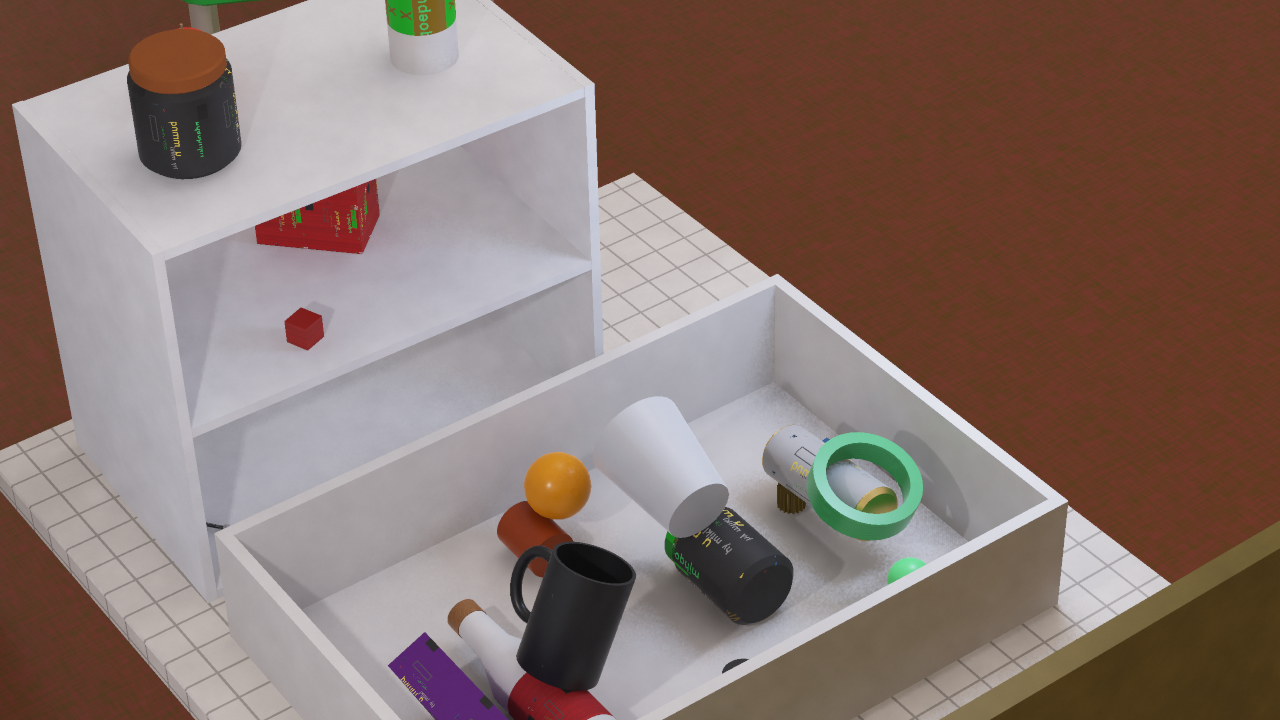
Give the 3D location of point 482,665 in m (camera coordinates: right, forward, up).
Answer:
(-0.135, 2.378, -0.261)

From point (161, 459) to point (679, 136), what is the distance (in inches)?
75.07

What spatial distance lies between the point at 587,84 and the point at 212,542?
53.5 cm

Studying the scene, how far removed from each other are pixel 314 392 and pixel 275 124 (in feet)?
1.258

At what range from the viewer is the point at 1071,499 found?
3546mm

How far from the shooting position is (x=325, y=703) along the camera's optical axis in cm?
227.0

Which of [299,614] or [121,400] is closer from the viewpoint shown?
[299,614]

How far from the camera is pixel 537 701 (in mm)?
2270

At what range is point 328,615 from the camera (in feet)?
7.972

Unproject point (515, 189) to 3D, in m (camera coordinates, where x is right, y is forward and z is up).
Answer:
(-0.116, 2.583, 0.158)

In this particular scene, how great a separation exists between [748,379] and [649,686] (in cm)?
39.9

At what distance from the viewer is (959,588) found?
2.321m

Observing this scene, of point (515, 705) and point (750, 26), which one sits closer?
point (515, 705)

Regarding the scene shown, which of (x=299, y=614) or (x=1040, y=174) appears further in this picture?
(x=1040, y=174)

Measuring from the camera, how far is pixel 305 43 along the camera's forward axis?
2451 millimetres

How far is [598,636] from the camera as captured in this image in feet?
7.378

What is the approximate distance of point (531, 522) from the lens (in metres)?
2.451
